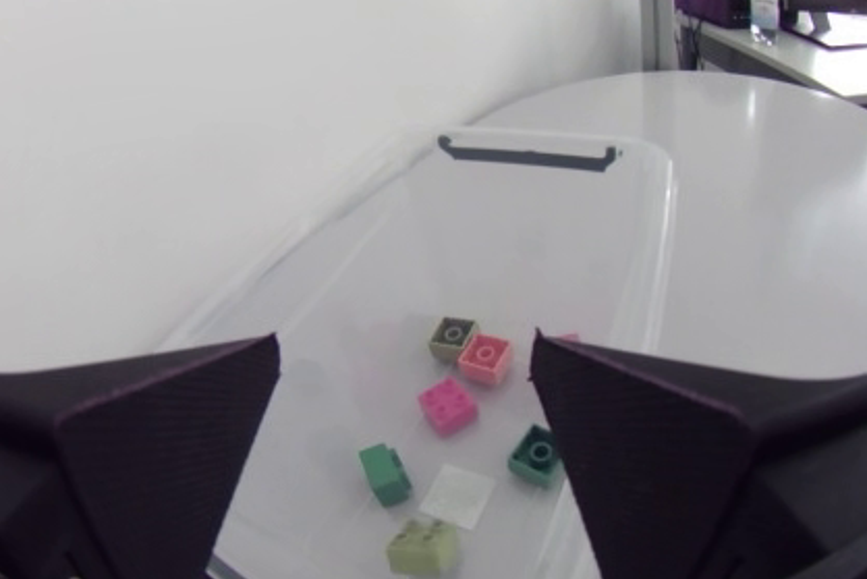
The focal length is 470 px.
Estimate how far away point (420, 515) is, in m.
0.265
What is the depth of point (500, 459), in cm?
28.8
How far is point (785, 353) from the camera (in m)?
0.279
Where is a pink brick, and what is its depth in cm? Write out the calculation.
Pixel: (449, 403)
Endpoints: (427, 419), (470, 393)
Size in the image = sqrt((470 - 427)**2 + (419 - 393)**2) = 50 px
Actual size ~ 3.5 cm
Depth = focal length * actual size / size in the image = 470 * 3.5 / 50 = 32.9 cm
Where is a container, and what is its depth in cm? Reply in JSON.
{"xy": [527, 150], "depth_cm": 29.4}
